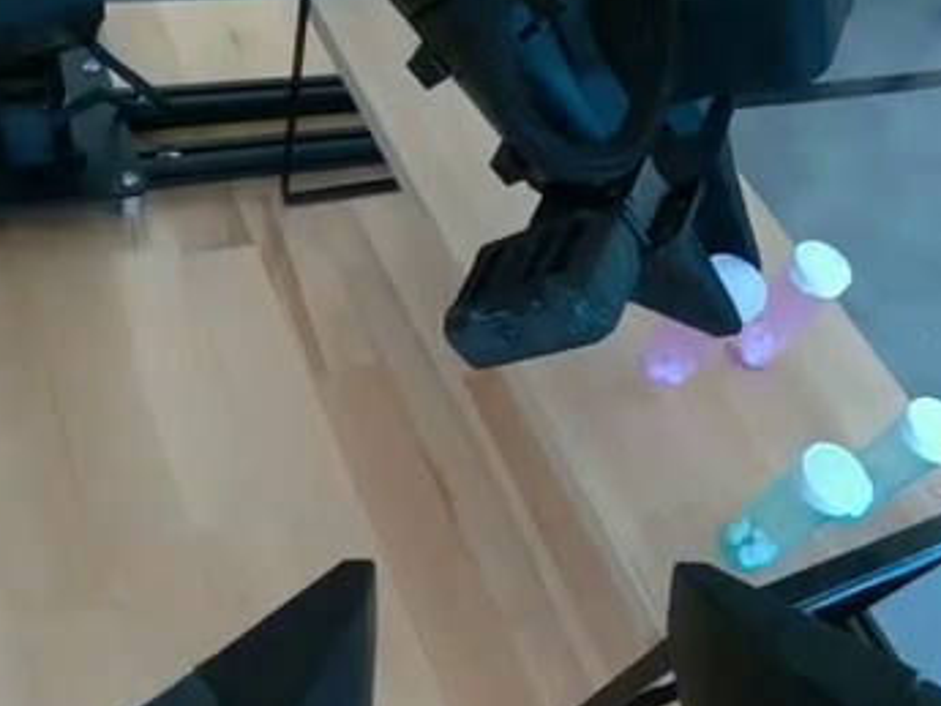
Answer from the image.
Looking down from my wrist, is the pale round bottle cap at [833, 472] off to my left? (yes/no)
no
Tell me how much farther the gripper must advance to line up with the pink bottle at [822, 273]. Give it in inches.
11.3 in
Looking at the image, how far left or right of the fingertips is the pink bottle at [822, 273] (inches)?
right by 6.1 in
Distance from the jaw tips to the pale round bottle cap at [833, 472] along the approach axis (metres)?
0.203 m
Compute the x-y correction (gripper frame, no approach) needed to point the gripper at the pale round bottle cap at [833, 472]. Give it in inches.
right by 5.3 in, down by 2.4 in
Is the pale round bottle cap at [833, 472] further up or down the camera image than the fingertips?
up
